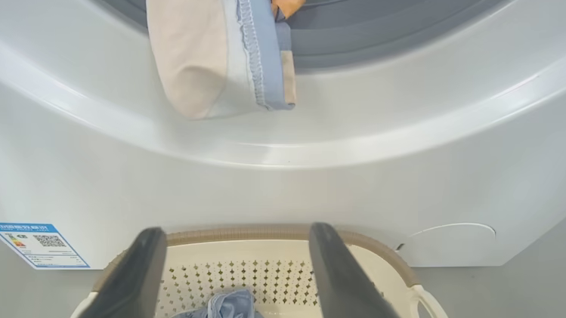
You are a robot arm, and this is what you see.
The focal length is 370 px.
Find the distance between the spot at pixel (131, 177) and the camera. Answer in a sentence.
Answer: Along the camera's viewing axis, the spot at pixel (131, 177) is 28 cm out.
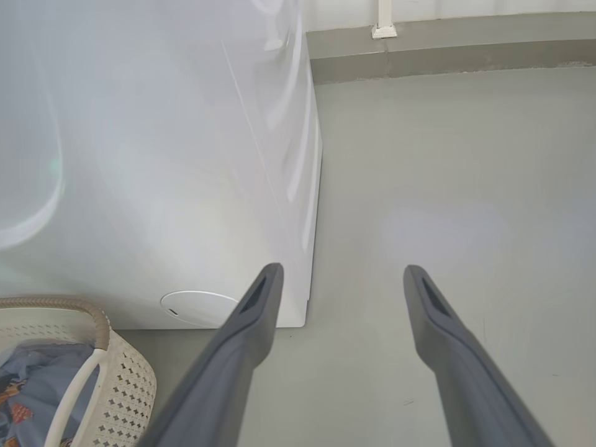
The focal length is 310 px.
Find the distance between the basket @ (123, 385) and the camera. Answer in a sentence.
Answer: Along the camera's viewing axis, the basket @ (123, 385) is 32 cm out.
